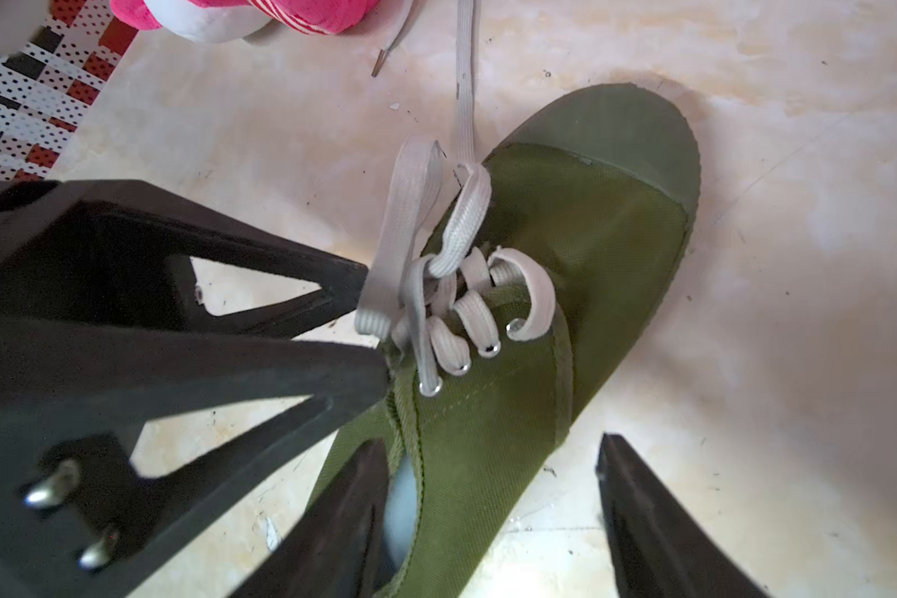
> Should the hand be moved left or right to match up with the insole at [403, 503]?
Left
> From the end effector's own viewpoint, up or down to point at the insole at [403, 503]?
Down
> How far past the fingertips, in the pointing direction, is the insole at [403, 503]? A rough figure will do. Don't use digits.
Twenty-three millimetres
